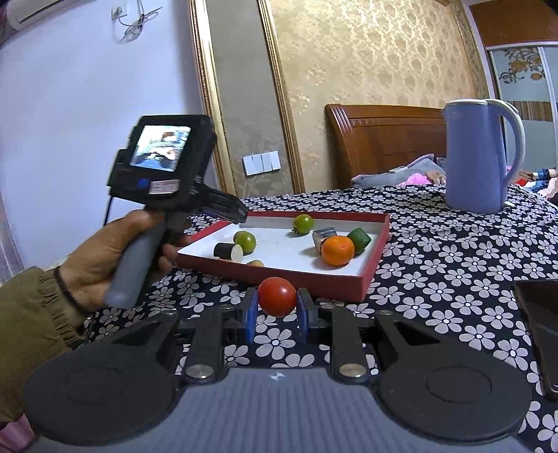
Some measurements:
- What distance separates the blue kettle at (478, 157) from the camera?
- The blue kettle at (478, 157) lies at roughly 38.5 cm from the camera.
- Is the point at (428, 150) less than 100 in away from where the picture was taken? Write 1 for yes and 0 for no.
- 1
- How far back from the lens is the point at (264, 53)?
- Seen from the camera, the point at (264, 53) lies at a depth of 108.6 cm.
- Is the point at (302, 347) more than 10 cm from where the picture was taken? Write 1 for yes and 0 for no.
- 1
